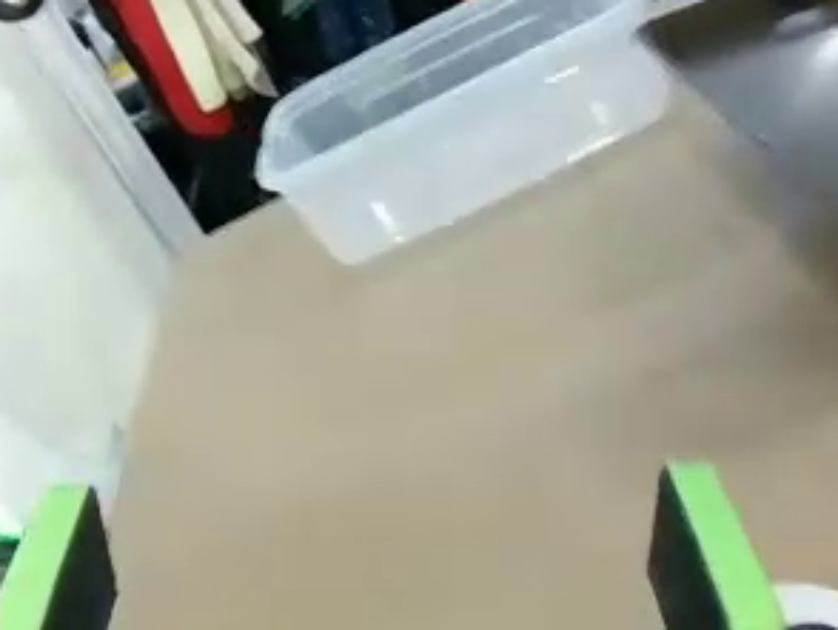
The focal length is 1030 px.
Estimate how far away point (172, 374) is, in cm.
81.6
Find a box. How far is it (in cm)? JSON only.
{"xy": [463, 101], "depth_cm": 72.4}
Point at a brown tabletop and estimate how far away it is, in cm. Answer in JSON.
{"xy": [534, 409], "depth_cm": 55.2}
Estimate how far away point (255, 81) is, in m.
2.08
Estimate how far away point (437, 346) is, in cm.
66.1
